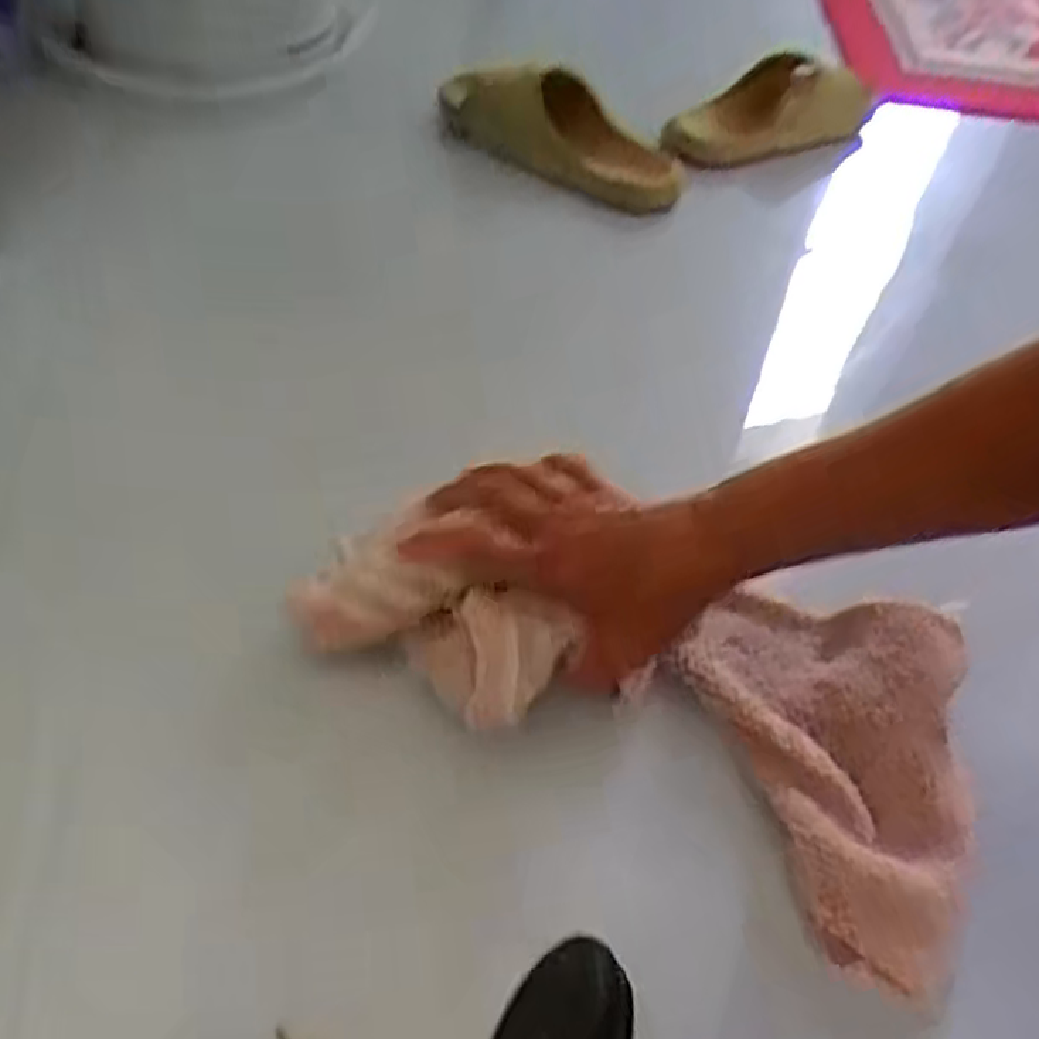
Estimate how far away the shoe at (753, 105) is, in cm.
106.9
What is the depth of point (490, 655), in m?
0.496
